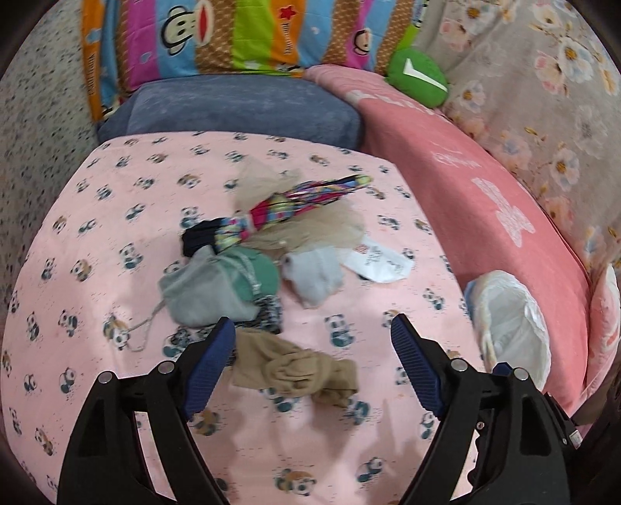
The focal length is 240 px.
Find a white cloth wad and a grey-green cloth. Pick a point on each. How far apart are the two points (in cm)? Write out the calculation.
White cloth wad: at (316, 278), depth ≈ 22.7 cm
Grey-green cloth: at (217, 289), depth ≈ 19.2 cm
Offset across the image ≈ 8.6 cm
Depth offset = 22.7 − 19.2 = 3.5 cm
Straight-line distance = √(offset across the image² + depth offset²) = √(8.6² + 3.5²) = 9.3 cm
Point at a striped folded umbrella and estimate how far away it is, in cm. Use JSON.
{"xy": [299, 202], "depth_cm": 22.7}
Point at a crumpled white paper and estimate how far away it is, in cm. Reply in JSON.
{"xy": [379, 261], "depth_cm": 28.8}
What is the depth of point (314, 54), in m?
0.763
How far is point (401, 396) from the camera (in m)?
0.206
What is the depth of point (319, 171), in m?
0.392
